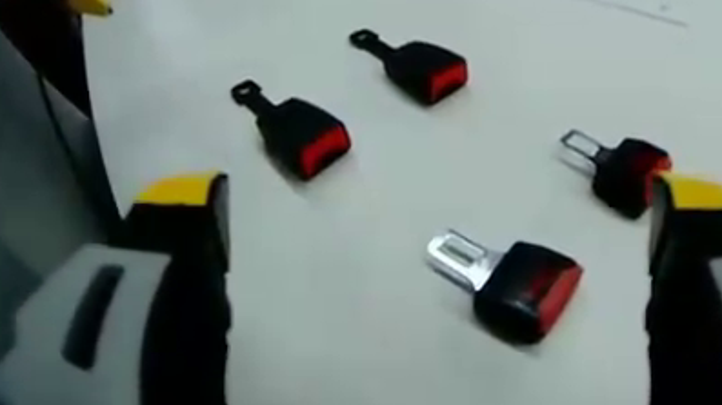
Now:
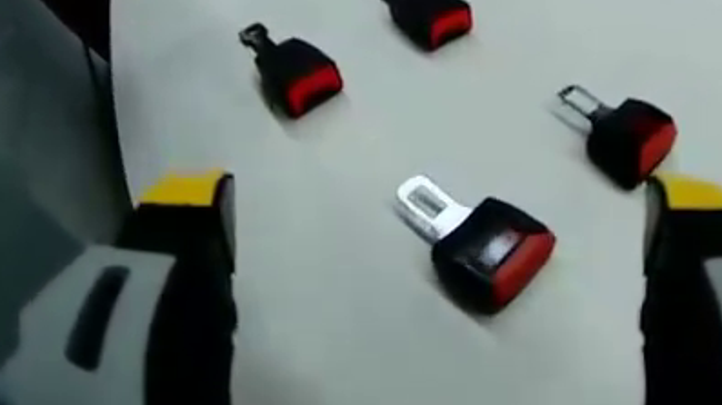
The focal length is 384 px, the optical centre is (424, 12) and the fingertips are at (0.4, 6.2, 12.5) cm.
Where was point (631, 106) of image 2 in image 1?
[629, 145]
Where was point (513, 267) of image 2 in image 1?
[552, 301]
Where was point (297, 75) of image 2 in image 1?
[306, 138]
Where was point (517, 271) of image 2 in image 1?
[555, 303]
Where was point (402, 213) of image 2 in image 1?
[437, 267]
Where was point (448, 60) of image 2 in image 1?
[448, 114]
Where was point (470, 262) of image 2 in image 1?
[518, 301]
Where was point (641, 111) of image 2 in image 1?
[638, 149]
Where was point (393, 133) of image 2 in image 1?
[409, 189]
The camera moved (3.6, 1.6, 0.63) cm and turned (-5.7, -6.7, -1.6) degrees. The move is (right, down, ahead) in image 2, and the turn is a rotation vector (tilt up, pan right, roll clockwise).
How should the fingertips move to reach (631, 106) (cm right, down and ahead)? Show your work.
In image 1: (629, 145)
Lens distortion: too large to triangulate
Estimated depth: about 21.3 cm
Right of the camera: about 13.2 cm
Down from the camera: about 6.0 cm
From the fingertips = (right, down, depth) - fingertips = (13.2, 6.0, 21.3) - (0.4, 6.2, 12.5) = (12.8, -0.2, 8.8) cm
Between the fingers? no
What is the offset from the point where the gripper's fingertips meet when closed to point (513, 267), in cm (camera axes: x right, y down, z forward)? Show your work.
In image 1: (552, 301)
Lens distortion: too large to triangulate
Estimated depth: about 13.8 cm
Right of the camera: about 3.9 cm
Down from the camera: about 11.2 cm
From the fingertips = (right, down, depth) - fingertips = (3.9, 11.2, 13.8) - (0.4, 6.2, 12.5) = (3.5, 5.0, 1.3) cm
Between the fingers? no
